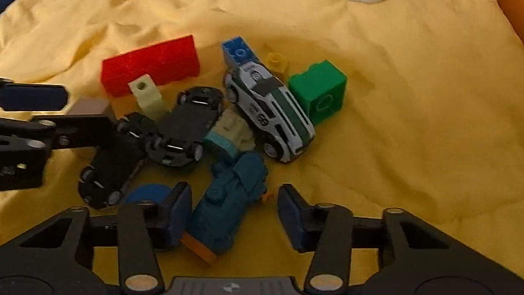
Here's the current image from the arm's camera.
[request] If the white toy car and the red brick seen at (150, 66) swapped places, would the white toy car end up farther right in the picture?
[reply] no
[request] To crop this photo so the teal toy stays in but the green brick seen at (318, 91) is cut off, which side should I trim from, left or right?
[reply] right
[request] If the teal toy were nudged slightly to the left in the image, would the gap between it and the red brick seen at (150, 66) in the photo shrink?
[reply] yes
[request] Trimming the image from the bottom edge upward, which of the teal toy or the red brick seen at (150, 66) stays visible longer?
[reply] the red brick
